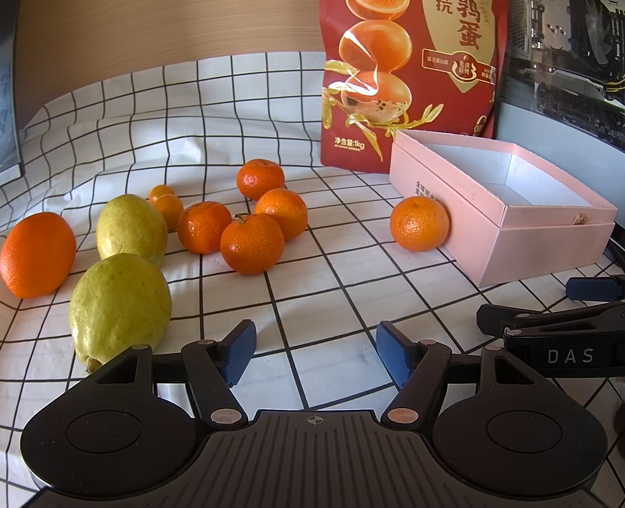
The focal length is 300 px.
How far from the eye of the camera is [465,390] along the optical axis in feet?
0.427

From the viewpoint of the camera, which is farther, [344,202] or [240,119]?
[240,119]

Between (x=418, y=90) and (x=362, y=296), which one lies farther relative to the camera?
(x=418, y=90)

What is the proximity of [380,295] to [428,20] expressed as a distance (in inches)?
13.06

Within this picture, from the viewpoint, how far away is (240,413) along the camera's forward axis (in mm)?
62

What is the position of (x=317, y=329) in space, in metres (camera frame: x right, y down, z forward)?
(0.003, 0.044, 0.173)

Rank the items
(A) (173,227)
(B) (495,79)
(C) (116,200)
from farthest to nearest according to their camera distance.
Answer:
(B) (495,79) → (A) (173,227) → (C) (116,200)

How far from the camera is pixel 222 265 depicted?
0.733ft

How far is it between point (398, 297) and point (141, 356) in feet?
0.524

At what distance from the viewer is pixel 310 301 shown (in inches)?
7.56

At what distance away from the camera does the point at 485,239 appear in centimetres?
18.4

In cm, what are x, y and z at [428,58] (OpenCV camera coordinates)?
(14.0, -23.7, 28.8)

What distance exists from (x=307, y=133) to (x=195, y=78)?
0.178m

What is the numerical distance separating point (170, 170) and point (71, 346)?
22.4 cm

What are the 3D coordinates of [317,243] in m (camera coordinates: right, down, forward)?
(0.004, -0.009, 0.247)

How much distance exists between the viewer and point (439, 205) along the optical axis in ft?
0.726

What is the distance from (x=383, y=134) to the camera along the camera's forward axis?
13.56 inches

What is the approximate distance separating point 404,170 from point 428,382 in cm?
27.9

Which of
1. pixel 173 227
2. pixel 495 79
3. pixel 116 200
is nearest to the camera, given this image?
pixel 116 200

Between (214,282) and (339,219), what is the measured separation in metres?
0.132

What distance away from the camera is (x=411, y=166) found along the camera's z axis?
0.290 meters

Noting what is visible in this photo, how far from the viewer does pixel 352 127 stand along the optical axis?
35.4cm

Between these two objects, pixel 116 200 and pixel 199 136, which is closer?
pixel 116 200
